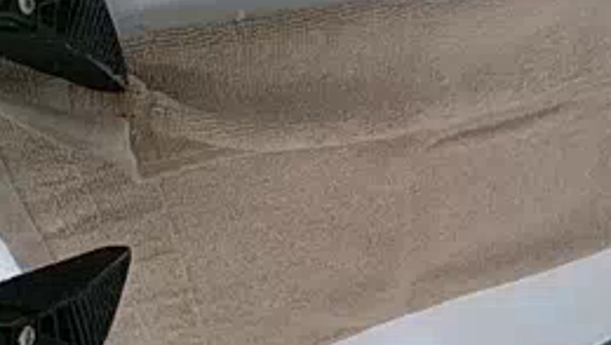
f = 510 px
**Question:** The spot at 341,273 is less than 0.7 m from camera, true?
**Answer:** Yep.

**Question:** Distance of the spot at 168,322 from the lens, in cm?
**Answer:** 30.9 cm.

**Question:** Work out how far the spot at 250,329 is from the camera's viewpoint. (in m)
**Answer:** 0.333 m.

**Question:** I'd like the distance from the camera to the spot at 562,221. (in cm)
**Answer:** 40.1 cm.

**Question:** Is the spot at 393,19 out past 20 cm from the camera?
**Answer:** Yep.

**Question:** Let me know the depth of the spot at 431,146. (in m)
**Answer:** 0.325 m.

